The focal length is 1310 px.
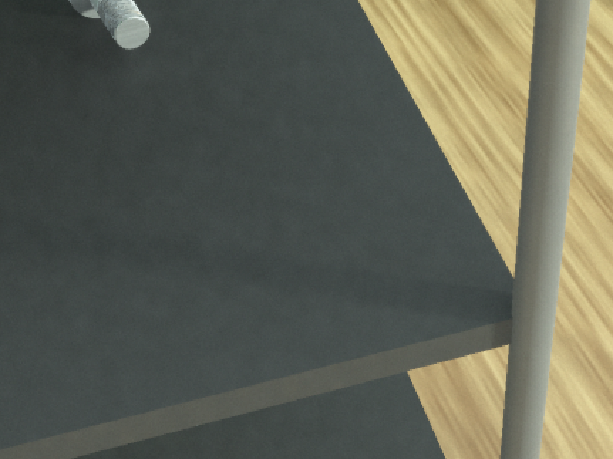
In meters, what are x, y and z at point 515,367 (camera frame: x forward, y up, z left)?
(0.341, -0.036, -0.054)

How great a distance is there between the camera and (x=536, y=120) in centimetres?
28.4

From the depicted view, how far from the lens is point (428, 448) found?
0.469m

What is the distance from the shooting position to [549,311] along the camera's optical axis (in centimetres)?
32.5

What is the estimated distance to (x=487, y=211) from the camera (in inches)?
22.44

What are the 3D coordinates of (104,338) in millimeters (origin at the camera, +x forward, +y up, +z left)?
(334, -27, 51)

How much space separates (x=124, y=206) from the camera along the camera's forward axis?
369mm

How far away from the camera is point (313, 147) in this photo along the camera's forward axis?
0.384 metres

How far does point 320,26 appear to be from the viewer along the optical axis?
0.428 m

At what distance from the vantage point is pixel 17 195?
0.375 metres

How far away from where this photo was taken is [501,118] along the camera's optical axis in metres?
0.615

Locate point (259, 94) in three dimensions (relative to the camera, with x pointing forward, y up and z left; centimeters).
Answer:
(40.3, 4.1, 1.4)

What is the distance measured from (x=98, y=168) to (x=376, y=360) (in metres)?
0.107
